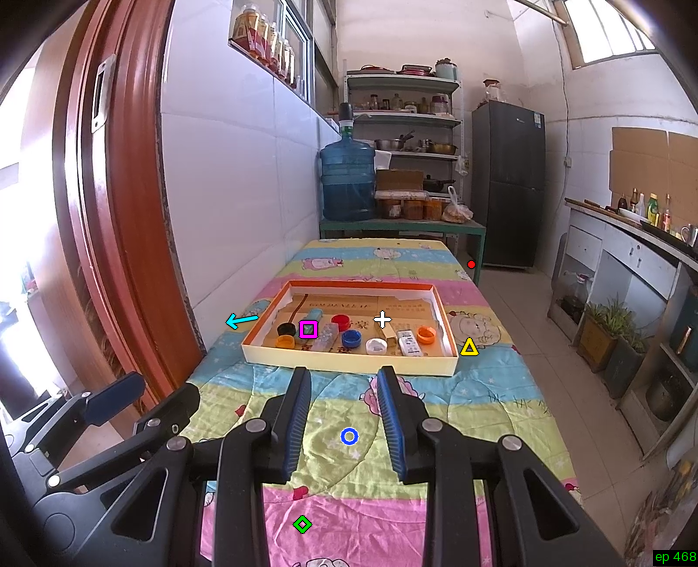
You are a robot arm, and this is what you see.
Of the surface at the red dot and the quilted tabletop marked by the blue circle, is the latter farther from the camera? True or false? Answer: False.
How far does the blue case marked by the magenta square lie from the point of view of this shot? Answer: 16.6 inches.
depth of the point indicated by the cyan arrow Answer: 18.5 inches.
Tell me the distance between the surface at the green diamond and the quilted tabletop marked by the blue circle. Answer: 4.4 inches.
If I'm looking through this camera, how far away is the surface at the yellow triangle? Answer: 15.2 inches.
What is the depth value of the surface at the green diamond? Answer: 6.8 inches.
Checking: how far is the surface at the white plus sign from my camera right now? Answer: 16.8 inches.
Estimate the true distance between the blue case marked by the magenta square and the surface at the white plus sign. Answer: 4.7 inches.
